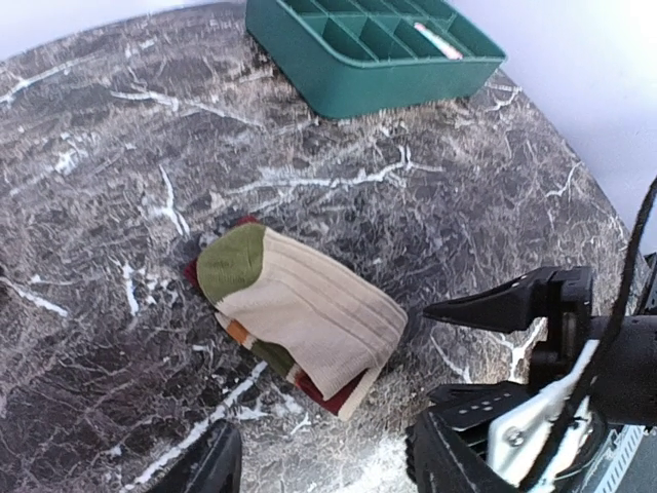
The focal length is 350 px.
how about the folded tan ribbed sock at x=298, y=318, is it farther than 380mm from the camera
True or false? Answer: False
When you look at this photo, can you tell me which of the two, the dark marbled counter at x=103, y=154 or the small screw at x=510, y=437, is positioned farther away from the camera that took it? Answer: The dark marbled counter
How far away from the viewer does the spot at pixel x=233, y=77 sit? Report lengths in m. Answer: About 0.348m
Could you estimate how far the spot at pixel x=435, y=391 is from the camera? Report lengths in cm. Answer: About 21.2cm
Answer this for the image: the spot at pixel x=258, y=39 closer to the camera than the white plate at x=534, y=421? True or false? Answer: False
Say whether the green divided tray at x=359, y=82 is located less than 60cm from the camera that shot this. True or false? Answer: True
